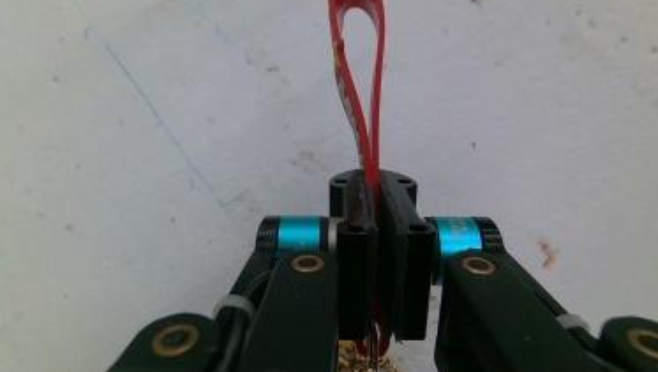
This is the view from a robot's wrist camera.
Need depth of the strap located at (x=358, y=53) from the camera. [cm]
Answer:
19.6
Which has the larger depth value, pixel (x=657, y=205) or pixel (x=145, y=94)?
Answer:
pixel (x=145, y=94)
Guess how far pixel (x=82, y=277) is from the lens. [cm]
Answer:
16.4
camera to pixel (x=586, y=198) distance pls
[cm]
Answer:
15.8
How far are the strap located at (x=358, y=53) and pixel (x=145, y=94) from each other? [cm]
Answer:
11.2
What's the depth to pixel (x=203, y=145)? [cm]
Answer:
18.3
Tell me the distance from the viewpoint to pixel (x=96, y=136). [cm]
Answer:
19.1
